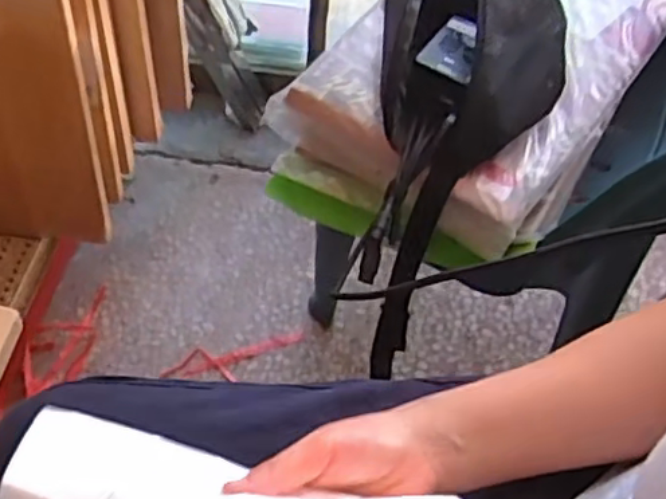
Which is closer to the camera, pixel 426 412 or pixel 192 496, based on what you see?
pixel 192 496

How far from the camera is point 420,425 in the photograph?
44.8cm

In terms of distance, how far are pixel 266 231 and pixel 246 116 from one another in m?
0.20

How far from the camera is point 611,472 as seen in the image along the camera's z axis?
46.1cm

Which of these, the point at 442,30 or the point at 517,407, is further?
the point at 442,30

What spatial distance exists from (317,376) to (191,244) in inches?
10.36

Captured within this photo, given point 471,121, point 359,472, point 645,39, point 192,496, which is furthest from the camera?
point 645,39

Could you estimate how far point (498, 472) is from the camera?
453mm

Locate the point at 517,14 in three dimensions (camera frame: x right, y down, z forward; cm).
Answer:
(15.5, -19.8, 69.1)

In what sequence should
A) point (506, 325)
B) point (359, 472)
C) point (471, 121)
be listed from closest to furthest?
point (359, 472)
point (471, 121)
point (506, 325)

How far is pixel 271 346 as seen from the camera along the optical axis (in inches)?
40.54

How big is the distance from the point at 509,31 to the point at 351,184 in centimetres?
18.6

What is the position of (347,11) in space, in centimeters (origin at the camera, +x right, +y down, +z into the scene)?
(1.6, -30.2, 102.2)

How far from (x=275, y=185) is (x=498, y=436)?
0.37 meters

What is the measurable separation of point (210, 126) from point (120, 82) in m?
0.32

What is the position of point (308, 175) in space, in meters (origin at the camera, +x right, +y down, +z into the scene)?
(-0.025, -0.070, 0.747)

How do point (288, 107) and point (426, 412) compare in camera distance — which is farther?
point (288, 107)

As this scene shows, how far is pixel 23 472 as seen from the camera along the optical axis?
0.38 meters

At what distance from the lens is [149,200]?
3.780 feet

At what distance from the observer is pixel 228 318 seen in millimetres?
1042

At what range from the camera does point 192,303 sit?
1.05 m

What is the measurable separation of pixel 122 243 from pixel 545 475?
782 millimetres

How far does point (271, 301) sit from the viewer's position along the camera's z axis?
1.05 metres
